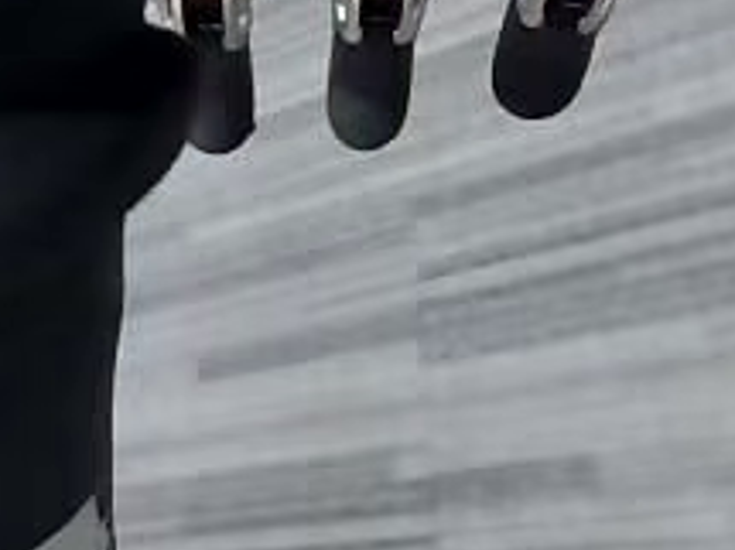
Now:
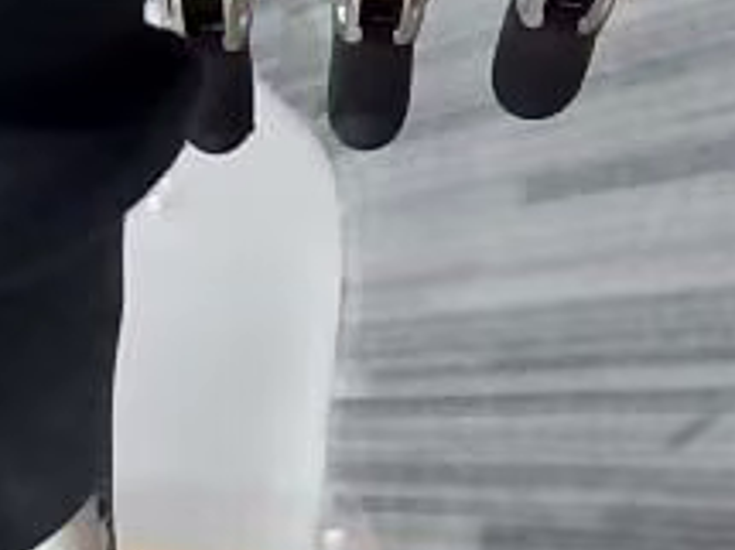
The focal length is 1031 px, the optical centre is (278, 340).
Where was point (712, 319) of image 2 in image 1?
[345, 483]
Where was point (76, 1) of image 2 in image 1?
on the gripper
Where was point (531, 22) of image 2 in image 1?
on the gripper
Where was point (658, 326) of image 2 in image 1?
[306, 490]
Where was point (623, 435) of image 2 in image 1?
out of view
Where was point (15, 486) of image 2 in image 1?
on the gripper
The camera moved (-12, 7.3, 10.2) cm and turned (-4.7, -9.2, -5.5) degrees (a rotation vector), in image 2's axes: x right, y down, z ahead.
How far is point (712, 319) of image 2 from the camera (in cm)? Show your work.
Match in image 1: (345, 483)
Lens distortion: small
With the camera's turn undone = (345, 483) rotated by (4.7, 9.2, 5.5) degrees = (503, 414)
Disparity in x = 503 − 712 = -209 px
Pixels from centre = 503 − 278 = 225 px
Depth = (focal length × move right − pixels from centre × move ahead) ÷ disparity = (1031 × (-12) − 225 × 10.2) ÷ (-209) = (-12372 − 2295) ÷ (-209) = -14667 ÷ (-209) = 70.2 cm
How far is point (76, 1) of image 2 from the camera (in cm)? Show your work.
Match in image 1: it moves with the camera, so can't triangulate
Depth ≈ 4.8 cm
